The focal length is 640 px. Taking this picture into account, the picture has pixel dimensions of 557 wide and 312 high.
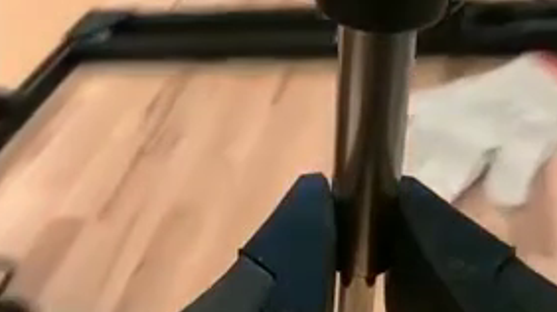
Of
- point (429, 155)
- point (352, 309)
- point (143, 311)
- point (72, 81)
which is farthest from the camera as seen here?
point (72, 81)

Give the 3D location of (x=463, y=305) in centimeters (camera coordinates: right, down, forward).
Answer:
(1.8, 1.5, 6.4)

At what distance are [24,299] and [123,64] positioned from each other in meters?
0.287

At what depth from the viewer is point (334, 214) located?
9.0 cm

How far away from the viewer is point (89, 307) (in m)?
0.412

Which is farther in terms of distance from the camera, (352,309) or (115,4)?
(115,4)

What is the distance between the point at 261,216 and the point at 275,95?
14.7 centimetres

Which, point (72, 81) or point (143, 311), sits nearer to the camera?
point (143, 311)

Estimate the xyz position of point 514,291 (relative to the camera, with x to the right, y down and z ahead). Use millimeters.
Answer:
(24, 14, 67)

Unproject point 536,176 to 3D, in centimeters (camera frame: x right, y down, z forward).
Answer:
(17.3, 1.4, 42.7)

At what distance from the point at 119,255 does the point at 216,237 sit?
0.067m

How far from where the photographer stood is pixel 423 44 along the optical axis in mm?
556

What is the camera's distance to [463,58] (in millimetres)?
548

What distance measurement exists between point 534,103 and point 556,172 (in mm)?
62

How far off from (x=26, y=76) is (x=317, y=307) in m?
0.619

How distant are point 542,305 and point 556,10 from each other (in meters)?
0.541

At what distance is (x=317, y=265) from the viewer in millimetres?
74

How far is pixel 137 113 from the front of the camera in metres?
0.573

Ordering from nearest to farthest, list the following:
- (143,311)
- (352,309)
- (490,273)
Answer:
(490,273) < (352,309) < (143,311)

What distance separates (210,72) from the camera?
0.607 meters

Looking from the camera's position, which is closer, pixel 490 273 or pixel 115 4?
pixel 490 273

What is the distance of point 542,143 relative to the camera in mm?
441

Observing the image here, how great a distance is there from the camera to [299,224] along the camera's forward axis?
0.085 metres
